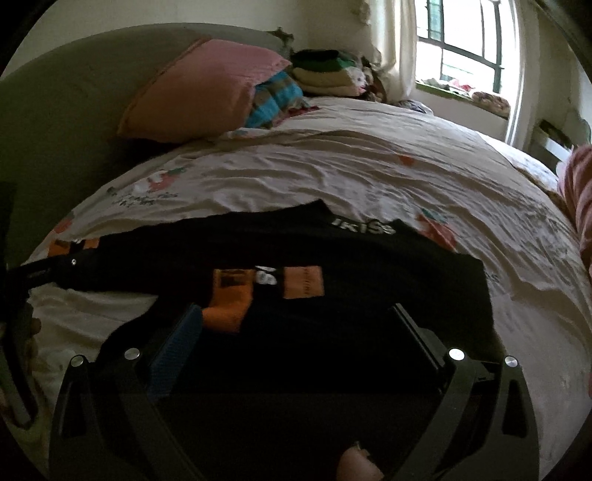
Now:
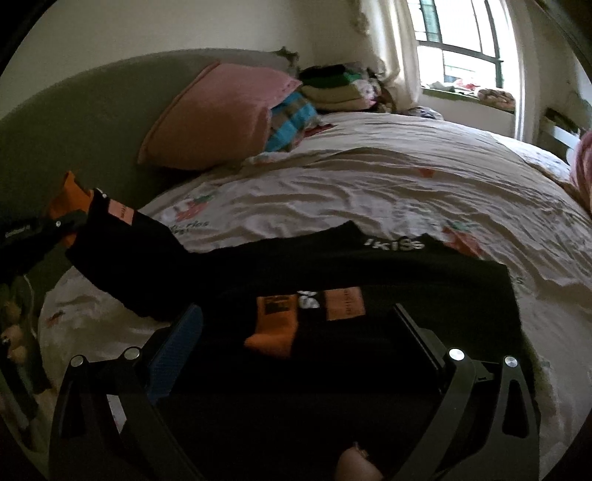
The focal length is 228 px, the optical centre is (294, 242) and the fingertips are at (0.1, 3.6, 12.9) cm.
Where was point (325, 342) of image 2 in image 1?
[278, 320]
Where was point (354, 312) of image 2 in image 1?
[312, 291]
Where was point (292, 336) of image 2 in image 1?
[244, 311]
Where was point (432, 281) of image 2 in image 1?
[400, 268]
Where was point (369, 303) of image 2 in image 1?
[331, 285]
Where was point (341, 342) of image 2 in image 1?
[294, 322]
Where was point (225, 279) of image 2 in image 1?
[186, 250]
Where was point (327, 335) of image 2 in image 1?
[280, 314]
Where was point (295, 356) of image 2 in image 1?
[246, 332]
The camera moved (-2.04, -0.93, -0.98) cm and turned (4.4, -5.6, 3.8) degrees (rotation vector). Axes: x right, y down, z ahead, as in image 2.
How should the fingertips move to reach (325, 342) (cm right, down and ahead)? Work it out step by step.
In image 1: (278, 320)
Lens distortion: too large to triangulate
Depth by eye ~ 19.9 cm
Right of the camera ~ 2.9 cm
Down from the camera ~ 9.4 cm
From the fingertips = (right, down, depth) - fingertips = (2.9, 9.4, 19.9) - (0.1, 3.6, 12.9) = (2.8, 5.8, 7.0) cm
Between the fingers? no
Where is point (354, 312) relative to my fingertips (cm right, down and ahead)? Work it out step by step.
In image 1: (312, 291)
Lens distortion: too large to triangulate
Depth by eye ~ 23.9 cm
Right of the camera ~ 6.6 cm
Down from the camera ~ 7.7 cm
From the fingertips = (right, down, depth) - fingertips = (6.6, 7.7, 23.9) - (0.1, 3.6, 12.9) = (6.5, 4.1, 11.0) cm
Between the fingers? no
